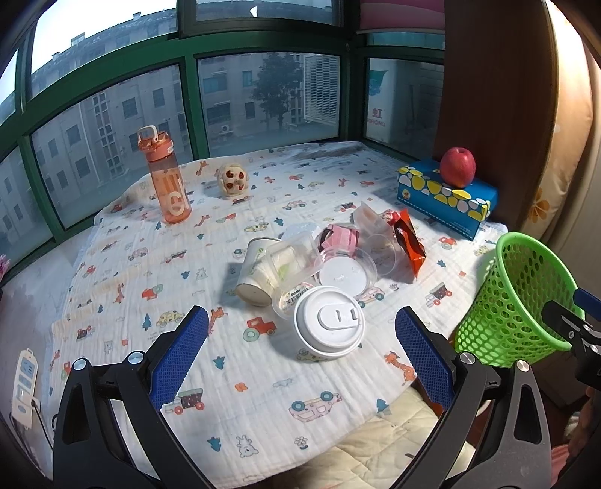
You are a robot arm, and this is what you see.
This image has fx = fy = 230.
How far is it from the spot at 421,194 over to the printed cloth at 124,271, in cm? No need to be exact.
Approx. 66 cm
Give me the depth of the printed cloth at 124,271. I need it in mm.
Approx. 371 mm
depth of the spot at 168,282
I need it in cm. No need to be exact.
Approx. 35 cm
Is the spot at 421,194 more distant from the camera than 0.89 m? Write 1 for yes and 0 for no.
0
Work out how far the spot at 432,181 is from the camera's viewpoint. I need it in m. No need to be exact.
Approx. 0.43 m
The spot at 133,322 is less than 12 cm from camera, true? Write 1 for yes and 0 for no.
0
